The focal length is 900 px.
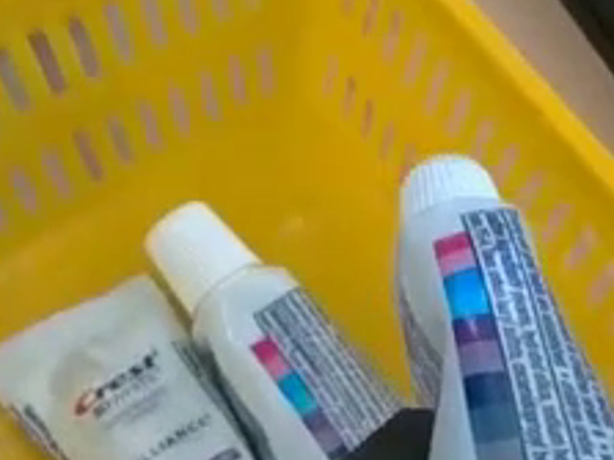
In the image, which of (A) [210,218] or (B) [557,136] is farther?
(A) [210,218]

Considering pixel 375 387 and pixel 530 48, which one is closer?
pixel 375 387

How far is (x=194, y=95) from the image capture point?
192 millimetres

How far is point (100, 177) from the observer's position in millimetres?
193

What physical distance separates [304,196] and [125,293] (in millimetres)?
45

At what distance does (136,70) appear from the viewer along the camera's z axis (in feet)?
0.593

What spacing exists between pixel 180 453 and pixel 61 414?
0.96 inches

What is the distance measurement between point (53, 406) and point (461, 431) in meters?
0.105

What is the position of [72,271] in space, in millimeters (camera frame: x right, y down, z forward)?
(-47, 9, 193)

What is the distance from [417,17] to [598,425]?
104 mm

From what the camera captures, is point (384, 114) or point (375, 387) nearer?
point (375, 387)

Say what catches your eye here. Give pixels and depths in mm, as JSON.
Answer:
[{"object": "white toothpaste tube", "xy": [505, 411], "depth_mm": 81}]

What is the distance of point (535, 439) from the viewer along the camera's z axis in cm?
7.7

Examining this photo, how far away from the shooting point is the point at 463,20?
15.7cm

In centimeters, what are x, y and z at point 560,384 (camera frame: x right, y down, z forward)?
(2.4, 1.5, 8.3)

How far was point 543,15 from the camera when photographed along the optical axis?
0.233 meters

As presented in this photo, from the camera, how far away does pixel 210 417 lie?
6.29 inches

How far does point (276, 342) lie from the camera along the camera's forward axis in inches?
6.50
